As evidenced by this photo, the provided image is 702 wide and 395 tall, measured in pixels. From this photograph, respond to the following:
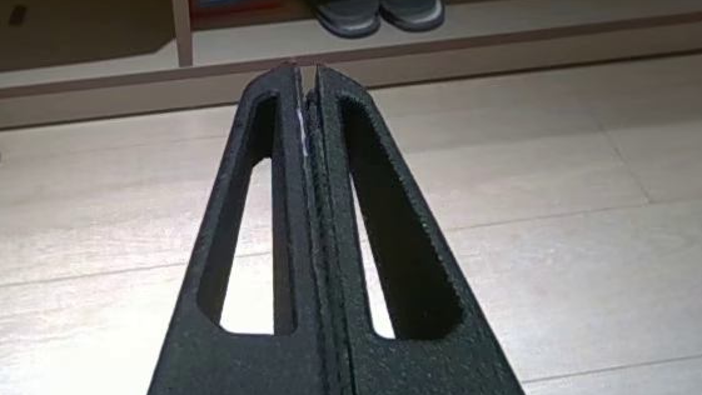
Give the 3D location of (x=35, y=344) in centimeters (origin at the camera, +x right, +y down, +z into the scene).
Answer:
(-32.9, 15.3, 82.5)

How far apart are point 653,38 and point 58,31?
0.821m

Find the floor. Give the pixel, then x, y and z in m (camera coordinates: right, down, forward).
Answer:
(681,266), at (0.362, 0.074, 0.976)

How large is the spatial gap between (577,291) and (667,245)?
135 millimetres

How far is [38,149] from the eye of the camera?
100.2 centimetres

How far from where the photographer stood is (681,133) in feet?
3.665

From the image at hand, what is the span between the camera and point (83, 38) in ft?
3.402

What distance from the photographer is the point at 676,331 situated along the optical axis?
0.918 metres

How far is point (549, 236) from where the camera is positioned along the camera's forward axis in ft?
3.230

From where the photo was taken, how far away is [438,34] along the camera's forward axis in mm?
1101

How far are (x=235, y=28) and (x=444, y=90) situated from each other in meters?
0.298

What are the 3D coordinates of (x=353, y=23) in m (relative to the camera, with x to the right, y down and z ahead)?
(0.001, -0.232, 1.067)

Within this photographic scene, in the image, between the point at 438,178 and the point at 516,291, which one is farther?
the point at 438,178

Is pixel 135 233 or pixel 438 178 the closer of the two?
pixel 135 233

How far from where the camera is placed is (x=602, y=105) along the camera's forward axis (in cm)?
114.2

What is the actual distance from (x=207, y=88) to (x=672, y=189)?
58.9 centimetres

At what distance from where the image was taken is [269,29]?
3.529 feet

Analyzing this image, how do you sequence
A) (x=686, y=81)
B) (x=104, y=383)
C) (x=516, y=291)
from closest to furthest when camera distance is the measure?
(x=104, y=383) → (x=516, y=291) → (x=686, y=81)
